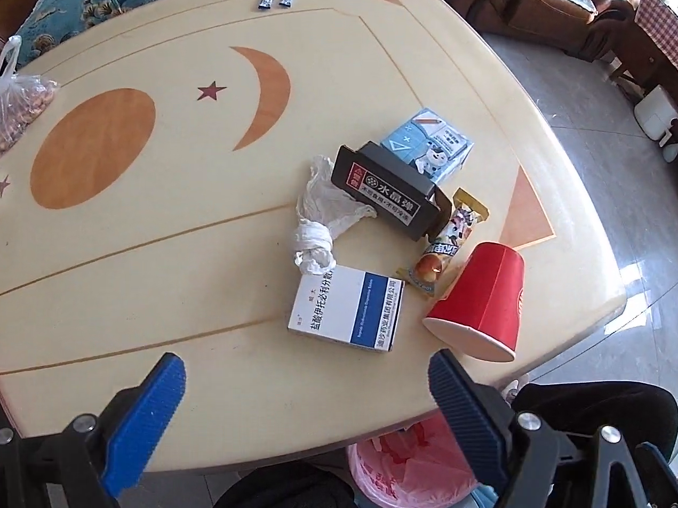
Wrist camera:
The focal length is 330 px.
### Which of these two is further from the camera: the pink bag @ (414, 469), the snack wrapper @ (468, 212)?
the pink bag

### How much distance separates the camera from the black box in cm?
26.9 centimetres

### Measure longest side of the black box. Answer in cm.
11.2 centimetres

